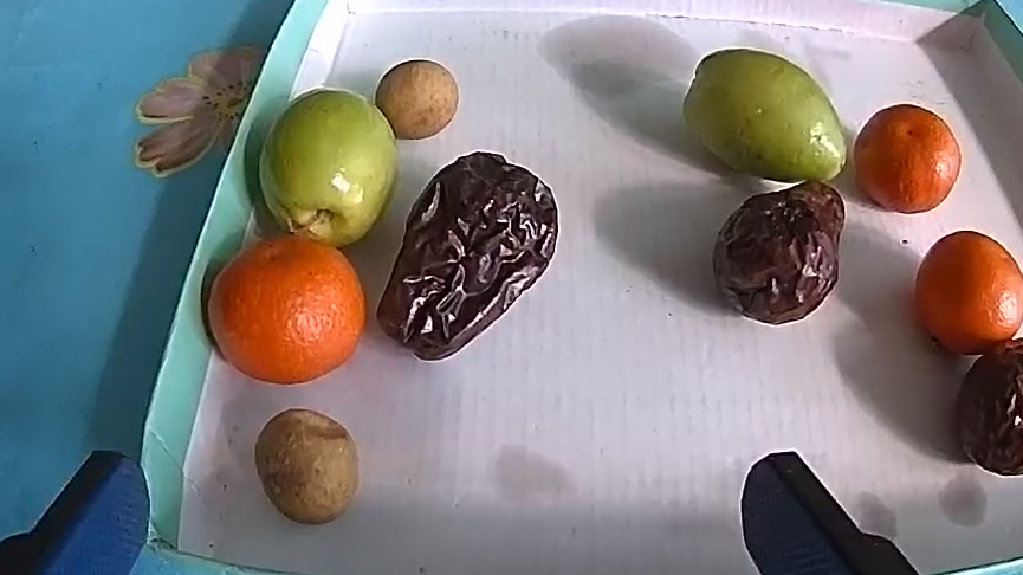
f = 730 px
[request] From which side should air be blown at the green fruit near (755,109) to move it away from the photo's middle, right or left?
1) right 2) left
[reply] 2
[request] In a horizontally flipped copy of this image, which side of the green fruit near (755,109) would the big dark date near (479,232) be on, right or left?
1) left 2) right
[reply] 2
